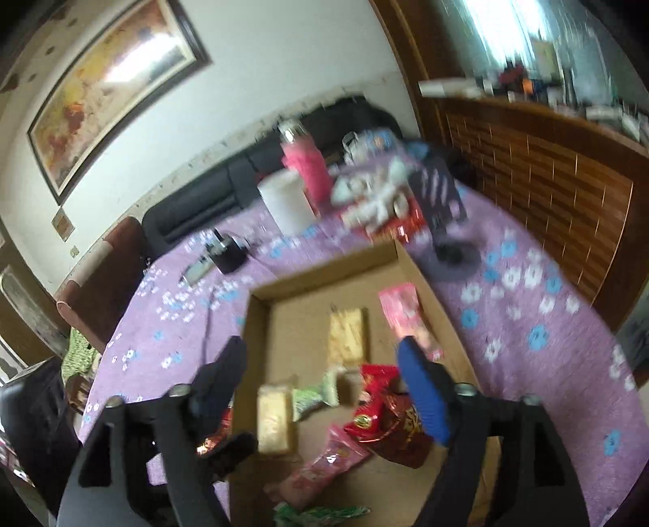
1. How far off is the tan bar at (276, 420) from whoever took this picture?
20.5 centimeters
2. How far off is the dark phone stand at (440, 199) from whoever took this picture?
23.9 centimeters
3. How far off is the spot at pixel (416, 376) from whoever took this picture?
8.6 centimeters
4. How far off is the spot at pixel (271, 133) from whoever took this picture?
138.6 centimeters
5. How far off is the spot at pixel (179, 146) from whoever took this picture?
138.3 centimeters
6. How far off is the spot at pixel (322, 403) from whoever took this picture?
20.1 centimeters
